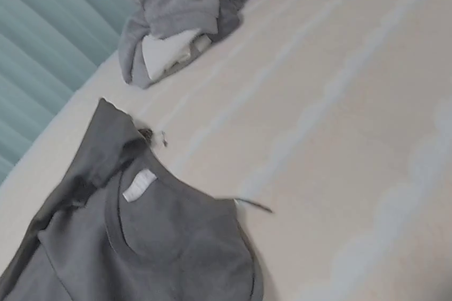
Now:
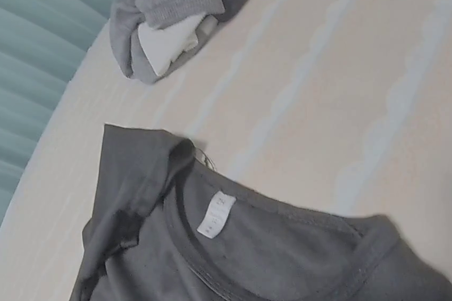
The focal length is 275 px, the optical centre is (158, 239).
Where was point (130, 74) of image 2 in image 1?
[129, 80]
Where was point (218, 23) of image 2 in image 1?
[211, 42]
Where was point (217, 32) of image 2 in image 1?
[208, 49]
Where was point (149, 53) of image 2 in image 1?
[147, 60]
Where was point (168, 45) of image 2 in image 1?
[164, 53]
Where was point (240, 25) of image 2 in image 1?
[226, 45]
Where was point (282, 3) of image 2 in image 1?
[263, 29]
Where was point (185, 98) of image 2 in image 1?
[167, 98]
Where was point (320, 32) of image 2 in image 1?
[285, 47]
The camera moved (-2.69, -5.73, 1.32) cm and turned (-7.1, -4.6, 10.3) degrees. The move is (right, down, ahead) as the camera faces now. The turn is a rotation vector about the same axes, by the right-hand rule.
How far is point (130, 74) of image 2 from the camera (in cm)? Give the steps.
Match in image 1: (129, 80)
Lens distortion: too large to triangulate
Estimated depth: about 39.5 cm
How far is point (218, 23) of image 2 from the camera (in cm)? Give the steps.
Match in image 1: (211, 42)
Lens distortion: too large to triangulate
Estimated depth: about 25.9 cm
